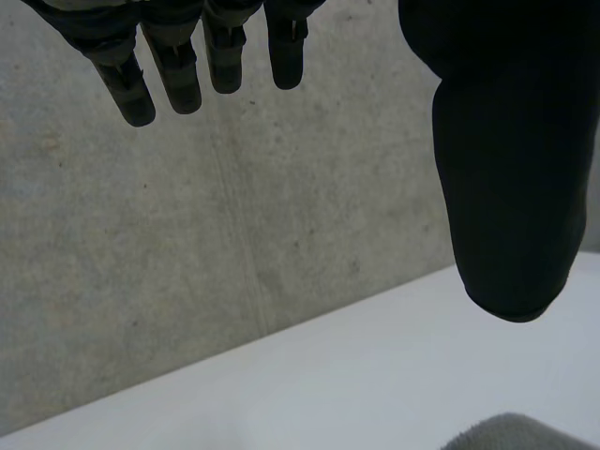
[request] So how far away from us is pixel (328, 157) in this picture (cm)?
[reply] Roughly 67.7 cm.
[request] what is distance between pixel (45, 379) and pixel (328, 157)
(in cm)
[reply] Approximately 57.3 cm.
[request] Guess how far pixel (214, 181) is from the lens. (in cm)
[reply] 62.0 cm from the camera.
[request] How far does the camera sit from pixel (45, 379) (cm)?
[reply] Estimated at 54.1 cm.
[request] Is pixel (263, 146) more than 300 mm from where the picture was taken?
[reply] Yes
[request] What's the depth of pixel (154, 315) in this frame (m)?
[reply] 0.617 m or so.
